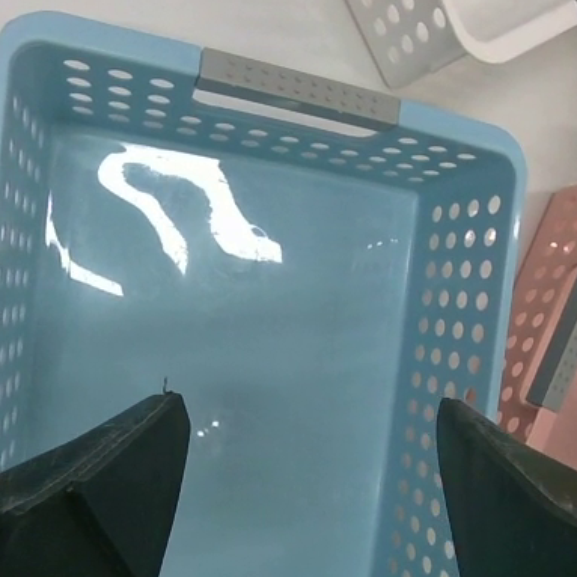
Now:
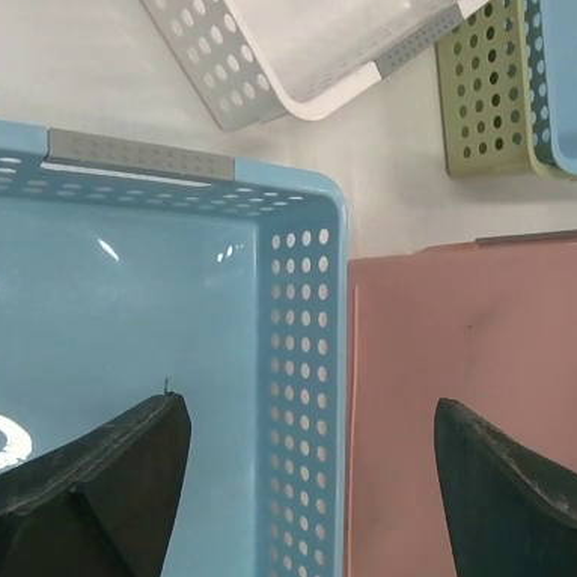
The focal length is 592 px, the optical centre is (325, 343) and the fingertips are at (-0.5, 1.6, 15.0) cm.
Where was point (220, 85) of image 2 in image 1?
[391, 30]
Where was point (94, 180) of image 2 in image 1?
[247, 119]
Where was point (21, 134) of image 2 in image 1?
[175, 52]
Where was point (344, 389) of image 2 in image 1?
[498, 385]
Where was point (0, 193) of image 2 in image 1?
[157, 134]
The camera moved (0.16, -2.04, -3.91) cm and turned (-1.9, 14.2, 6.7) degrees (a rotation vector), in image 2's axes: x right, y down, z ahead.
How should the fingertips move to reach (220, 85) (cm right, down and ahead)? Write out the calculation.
In image 1: (391, 30)
Lens distortion: small
Corrected for the turn = (391, 30) rotated by (1.9, -14.2, -6.7) degrees = (204, 4)
Disparity in y = 4 - 85 = -81 px
Pixels from centre = 4 - 343 = -339 px
Depth = (focal length * move down - pixels from centre * move ahead) / disparity = (592 * (-2.04) - (-339) * (-3.91)) / (-81) = (-1207.68 - 1325.49) / (-81) = -2533.17 / (-81) = 31.3 cm
Right of the camera = (x - centre x) * depth / focal length = (220 - 325) * 31.3 / 592 = -5.6 cm
Down from the camera = (y - centre y) * depth / focal length = (85 - 343) * 31.3 / 592 = -13.6 cm
From the fingertips = (right, down, depth) - fingertips = (-5.6, -13.6, 31.3) - (-0.5, 1.6, 15.0) = (-5.1, -15.2, 16.3) cm
Would the fingertips close on that exact spot? no
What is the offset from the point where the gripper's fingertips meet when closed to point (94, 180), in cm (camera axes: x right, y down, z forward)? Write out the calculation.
In image 1: (247, 119)
Lens distortion: small
Corrected for the turn = (247, 119) rotated by (1.9, -14.2, -6.7) degrees = (57, 99)
Disparity in y = 99 - 180 = -81 px
Pixels from centre = 99 - 343 = -244 px
Depth = (focal length * move down - pixels from centre * move ahead) / disparity = (592 * (-2.04) - (-244) * (-3.91)) / (-81) = (-1207.68 - 954.04) / (-81) = -2161.72 / (-81) = 26.7 cm
Right of the camera = (x - centre x) * depth / focal length = (94 - 325) * 26.7 / 592 = -10.4 cm
Down from the camera = (y - centre y) * depth / focal length = (180 - 343) * 26.7 / 592 = -7.4 cm
From the fingertips = (right, down, depth) - fingertips = (-10.4, -7.4, 26.7) - (-0.5, 1.6, 15.0) = (-9.9, -9.0, 11.7) cm
Would the fingertips close on that exact spot? no
